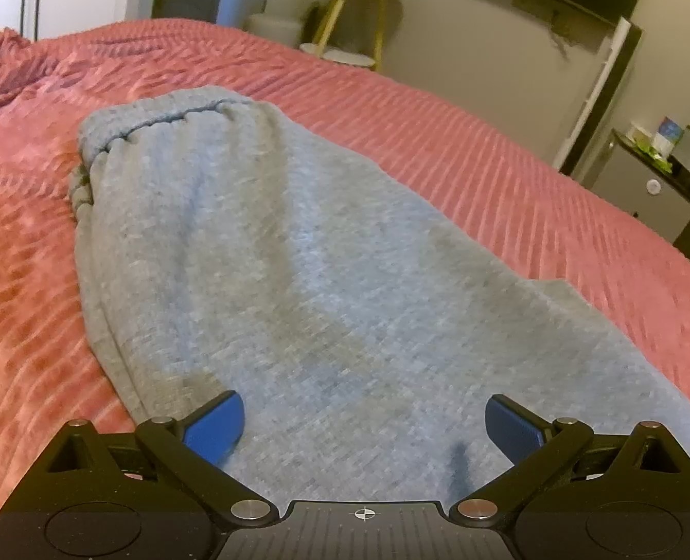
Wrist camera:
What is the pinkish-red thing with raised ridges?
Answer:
It is a ribbed blanket or bedspread.
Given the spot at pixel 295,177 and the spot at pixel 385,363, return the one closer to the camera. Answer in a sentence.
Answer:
The spot at pixel 385,363 sits closer.
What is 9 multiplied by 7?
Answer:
9 multiplied by 7 is 63.
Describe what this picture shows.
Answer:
A gripper is held over a piece of grey clothing laid out on a bed, with part of a room visible in the background.
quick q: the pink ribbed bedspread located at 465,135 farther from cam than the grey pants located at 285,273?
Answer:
yep
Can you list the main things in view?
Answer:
There is a grey garment, a pinkish-red ribbed bedspread, a gripper with blue pads, yellowish stool-like legs, and a grey cabinet with items on top.
